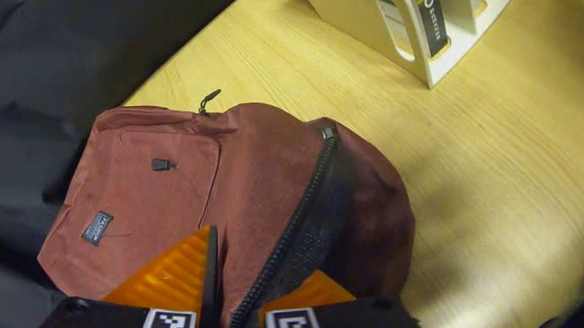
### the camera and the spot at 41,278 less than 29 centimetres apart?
Nope

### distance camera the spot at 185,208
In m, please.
Approximately 0.275 metres

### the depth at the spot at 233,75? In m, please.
Approximately 0.414 metres

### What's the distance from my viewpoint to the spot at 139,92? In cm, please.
Approximately 53.6 centimetres

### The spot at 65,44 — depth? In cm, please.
Approximately 36.6 centimetres

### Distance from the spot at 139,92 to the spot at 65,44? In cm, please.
Approximately 20.0 centimetres

